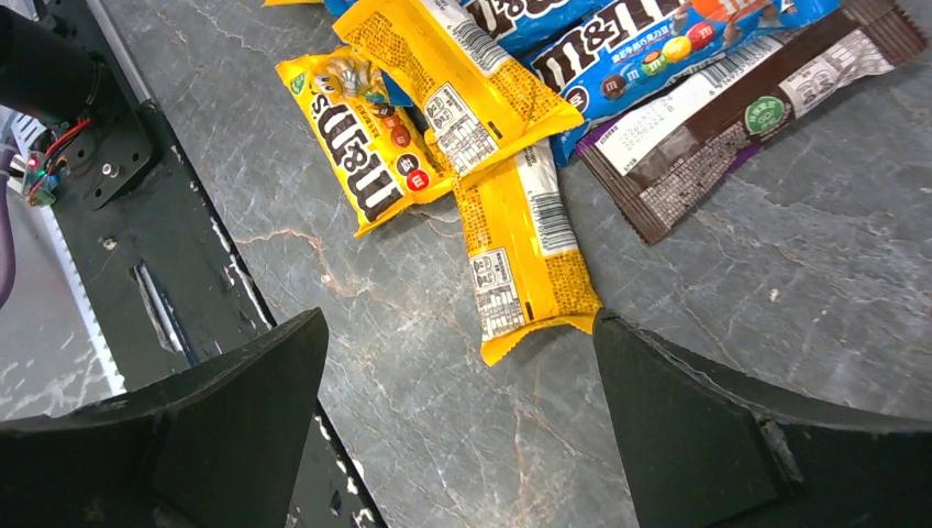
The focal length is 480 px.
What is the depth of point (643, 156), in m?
0.227
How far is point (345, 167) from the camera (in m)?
0.267
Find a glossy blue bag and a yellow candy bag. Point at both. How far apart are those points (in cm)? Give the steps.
Glossy blue bag: at (645, 41), depth ≈ 20.9 cm
Yellow candy bag: at (535, 294), depth ≈ 22.6 cm
Gap across the image ≈ 12.2 cm
Depth gap = 22.6 - 20.9 = 1.7 cm
Straight-line distance = √(gap across the image² + depth gap²) = √(12.2² + 1.7²) = 12.3 cm
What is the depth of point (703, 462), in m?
0.082
